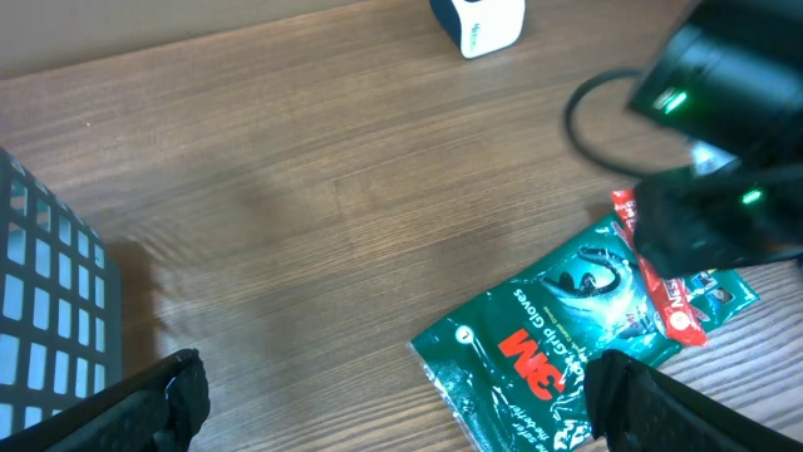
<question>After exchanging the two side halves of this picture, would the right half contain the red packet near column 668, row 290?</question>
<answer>no</answer>
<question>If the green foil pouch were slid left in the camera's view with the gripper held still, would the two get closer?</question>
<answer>yes</answer>
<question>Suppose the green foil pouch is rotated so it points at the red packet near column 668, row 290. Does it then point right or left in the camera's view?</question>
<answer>right</answer>
